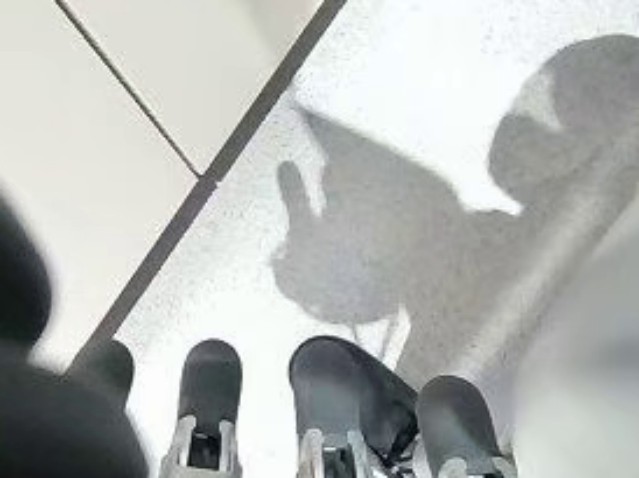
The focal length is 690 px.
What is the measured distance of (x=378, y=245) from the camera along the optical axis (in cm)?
49.4

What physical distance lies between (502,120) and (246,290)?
207mm

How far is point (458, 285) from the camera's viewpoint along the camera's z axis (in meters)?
0.492

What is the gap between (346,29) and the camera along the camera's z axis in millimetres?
520

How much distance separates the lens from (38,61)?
27.2 centimetres

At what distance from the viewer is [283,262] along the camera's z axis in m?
0.488

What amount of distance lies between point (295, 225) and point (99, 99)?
0.660ft

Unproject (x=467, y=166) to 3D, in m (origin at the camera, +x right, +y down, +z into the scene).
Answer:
(0.098, -0.045, 0.508)

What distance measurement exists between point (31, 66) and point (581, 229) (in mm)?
372

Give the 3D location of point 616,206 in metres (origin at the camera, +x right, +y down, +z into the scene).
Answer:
(0.192, -0.017, 0.506)

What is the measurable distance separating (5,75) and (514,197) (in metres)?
0.350

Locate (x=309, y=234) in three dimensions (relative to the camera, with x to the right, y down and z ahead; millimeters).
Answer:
(-8, -2, 493)

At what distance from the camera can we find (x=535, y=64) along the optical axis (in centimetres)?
52.5

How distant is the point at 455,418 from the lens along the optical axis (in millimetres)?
117

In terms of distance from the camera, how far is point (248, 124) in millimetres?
500

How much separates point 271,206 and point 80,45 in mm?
224

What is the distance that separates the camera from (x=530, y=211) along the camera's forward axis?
0.504 meters

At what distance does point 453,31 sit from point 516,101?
2.55 inches
